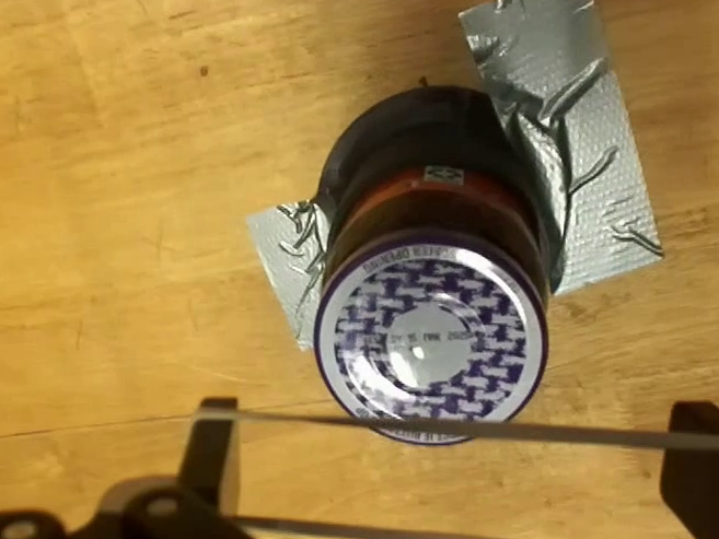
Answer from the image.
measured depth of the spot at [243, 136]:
13.9 in
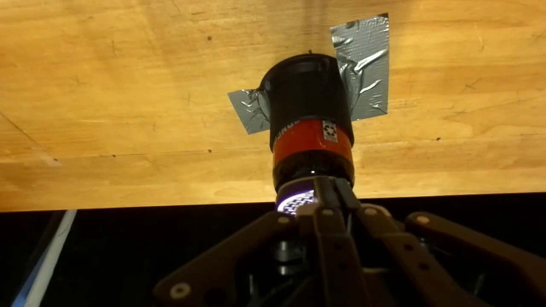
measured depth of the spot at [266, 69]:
12.3 in
